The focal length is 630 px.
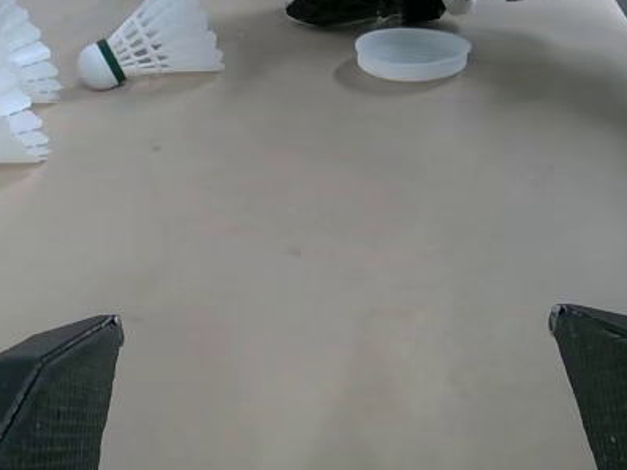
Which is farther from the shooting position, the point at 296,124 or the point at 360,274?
the point at 296,124

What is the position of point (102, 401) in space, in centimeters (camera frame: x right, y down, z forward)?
(-3.1, 2.5, 9.0)

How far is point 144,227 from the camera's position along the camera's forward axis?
0.800 ft

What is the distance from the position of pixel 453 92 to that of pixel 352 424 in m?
0.235

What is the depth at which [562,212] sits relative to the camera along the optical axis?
241mm

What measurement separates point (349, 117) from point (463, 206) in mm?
98

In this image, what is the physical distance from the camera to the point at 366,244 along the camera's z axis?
0.747 feet

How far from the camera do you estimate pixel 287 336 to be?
0.189 m

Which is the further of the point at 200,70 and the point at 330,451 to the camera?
the point at 200,70

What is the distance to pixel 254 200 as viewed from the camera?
25.8cm

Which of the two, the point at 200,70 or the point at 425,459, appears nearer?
the point at 425,459

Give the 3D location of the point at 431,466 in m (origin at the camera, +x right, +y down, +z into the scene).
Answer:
(0.029, 0.056, 0.148)

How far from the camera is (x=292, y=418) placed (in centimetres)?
16.2

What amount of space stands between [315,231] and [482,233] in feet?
0.202

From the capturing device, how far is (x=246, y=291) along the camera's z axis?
0.207 m

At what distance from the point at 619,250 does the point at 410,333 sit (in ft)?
0.291

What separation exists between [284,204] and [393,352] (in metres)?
0.092

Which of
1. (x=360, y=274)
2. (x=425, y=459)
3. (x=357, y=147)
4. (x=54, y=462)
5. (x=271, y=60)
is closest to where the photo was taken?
(x=54, y=462)

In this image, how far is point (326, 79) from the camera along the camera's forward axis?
0.369 meters

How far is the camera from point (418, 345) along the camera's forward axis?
7.23 inches

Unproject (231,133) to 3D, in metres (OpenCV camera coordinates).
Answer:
(-0.041, -0.050, 0.312)

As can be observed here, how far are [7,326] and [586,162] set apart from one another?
24.0 centimetres

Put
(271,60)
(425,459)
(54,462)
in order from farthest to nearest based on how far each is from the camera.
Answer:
(271,60), (425,459), (54,462)
